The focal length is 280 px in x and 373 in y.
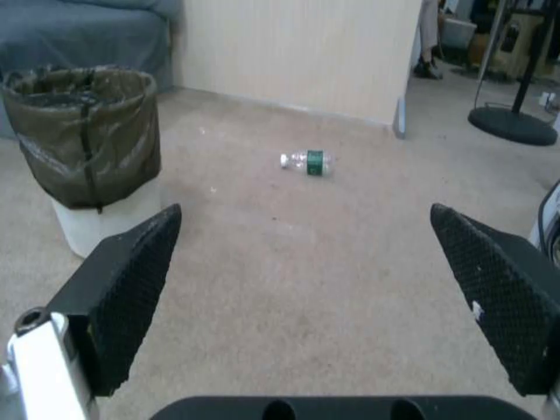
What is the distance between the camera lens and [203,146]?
1.033m

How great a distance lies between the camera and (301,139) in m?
1.174

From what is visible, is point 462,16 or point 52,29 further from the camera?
point 462,16

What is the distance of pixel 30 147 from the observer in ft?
1.537

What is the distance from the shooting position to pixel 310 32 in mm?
1366

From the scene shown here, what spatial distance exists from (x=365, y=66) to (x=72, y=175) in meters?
1.266

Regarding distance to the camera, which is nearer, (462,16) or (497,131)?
(497,131)

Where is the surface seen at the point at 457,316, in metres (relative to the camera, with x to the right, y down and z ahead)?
(0.351, 0.160, 0.561)

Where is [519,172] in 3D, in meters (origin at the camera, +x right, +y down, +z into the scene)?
(0.959, -0.112, 1.126)

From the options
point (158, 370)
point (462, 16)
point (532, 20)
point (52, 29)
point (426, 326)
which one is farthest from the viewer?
point (462, 16)

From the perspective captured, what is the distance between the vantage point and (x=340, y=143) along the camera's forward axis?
46.81 inches

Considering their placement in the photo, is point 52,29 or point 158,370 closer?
point 158,370

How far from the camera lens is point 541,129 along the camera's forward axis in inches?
58.46

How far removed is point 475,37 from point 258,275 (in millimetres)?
3939

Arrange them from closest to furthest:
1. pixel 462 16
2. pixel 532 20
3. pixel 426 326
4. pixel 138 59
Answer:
1. pixel 426 326
2. pixel 138 59
3. pixel 532 20
4. pixel 462 16

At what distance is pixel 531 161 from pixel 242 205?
129.0cm

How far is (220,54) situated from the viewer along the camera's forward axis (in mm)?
1520

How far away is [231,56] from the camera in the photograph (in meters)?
1.511

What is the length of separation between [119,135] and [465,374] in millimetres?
666

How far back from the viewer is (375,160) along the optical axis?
1.087m

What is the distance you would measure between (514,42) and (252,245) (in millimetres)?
3521

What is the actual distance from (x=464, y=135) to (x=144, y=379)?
157.7 cm

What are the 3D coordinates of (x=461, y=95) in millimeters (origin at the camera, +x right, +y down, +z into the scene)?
(1337, -630, 2077)
